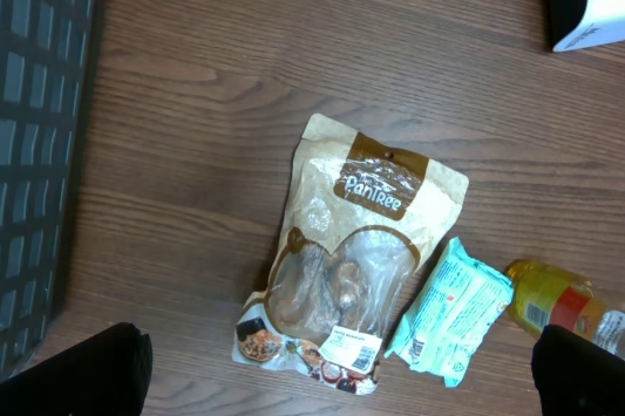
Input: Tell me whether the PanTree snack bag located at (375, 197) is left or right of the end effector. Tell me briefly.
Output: In this image, the PanTree snack bag located at (375, 197) sits on the gripper's right.
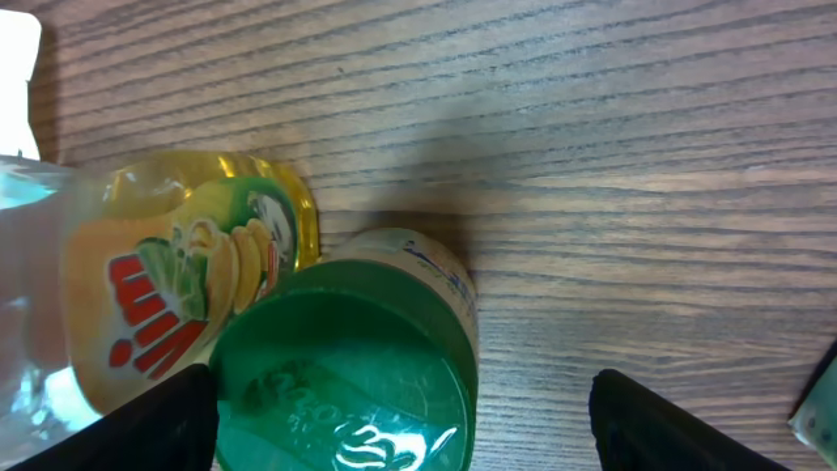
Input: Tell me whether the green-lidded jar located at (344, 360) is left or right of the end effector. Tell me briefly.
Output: In this image, the green-lidded jar located at (344, 360) sits on the gripper's left.
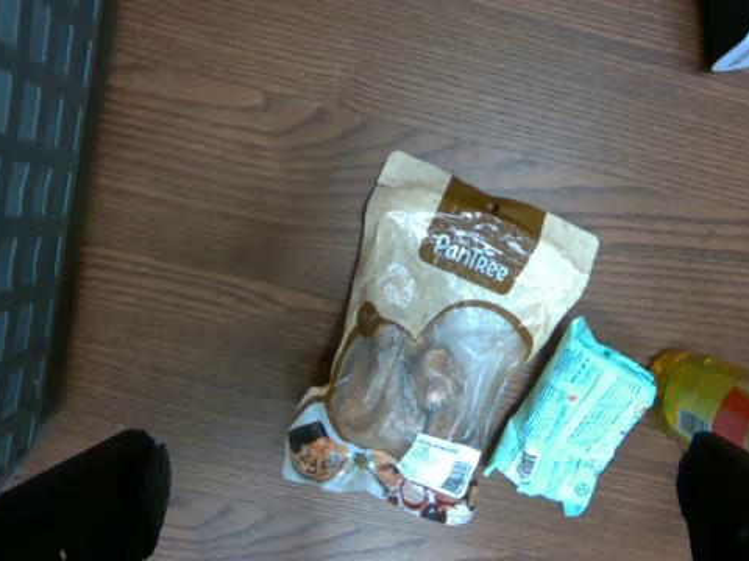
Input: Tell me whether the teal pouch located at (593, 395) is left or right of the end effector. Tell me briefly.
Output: In this image, the teal pouch located at (593, 395) sits on the gripper's right.
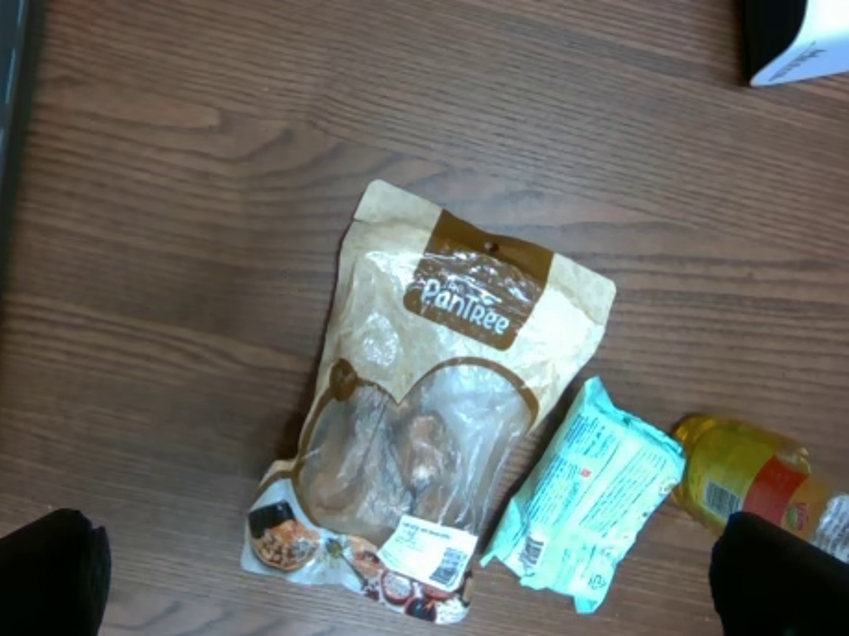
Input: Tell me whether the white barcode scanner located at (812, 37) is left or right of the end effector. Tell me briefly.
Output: In this image, the white barcode scanner located at (812, 37) sits on the gripper's right.
